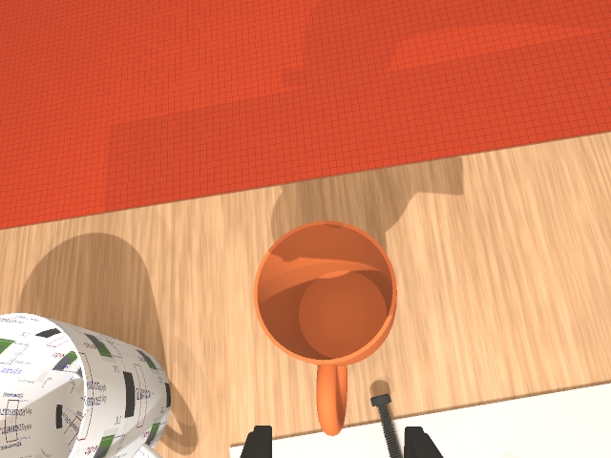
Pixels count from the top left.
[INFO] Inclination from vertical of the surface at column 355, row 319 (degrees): 90°
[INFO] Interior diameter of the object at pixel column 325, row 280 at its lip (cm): 7 centimetres
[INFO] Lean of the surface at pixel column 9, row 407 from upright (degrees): 5°
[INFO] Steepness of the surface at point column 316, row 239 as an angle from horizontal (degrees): 89°
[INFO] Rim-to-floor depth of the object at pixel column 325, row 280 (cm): 8 centimetres
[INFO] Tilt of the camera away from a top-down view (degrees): 22°
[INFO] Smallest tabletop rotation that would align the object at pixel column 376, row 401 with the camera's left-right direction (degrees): 77°
